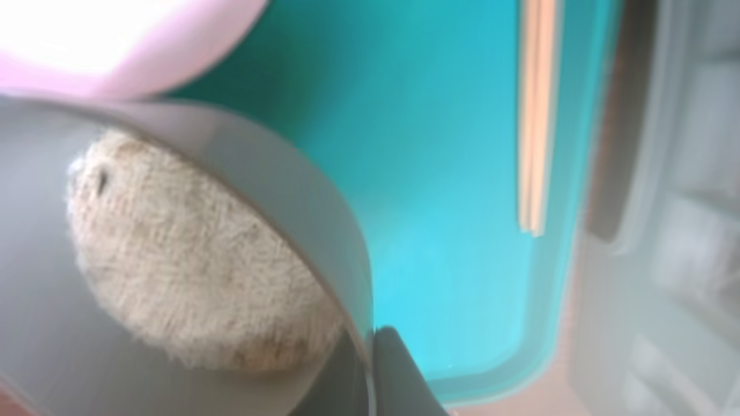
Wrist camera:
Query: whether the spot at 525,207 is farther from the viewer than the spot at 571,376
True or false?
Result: False
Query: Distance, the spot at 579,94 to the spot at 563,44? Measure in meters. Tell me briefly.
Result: 0.023 m or so.
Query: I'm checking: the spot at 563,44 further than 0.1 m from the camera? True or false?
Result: True
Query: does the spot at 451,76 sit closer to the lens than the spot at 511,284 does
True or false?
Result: True
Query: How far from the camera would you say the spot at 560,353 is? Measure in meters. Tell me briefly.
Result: 0.274 m or so.
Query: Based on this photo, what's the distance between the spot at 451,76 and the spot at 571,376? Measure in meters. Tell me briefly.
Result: Estimated: 0.246 m.
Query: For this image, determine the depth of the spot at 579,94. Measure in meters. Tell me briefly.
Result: It's about 0.170 m away.
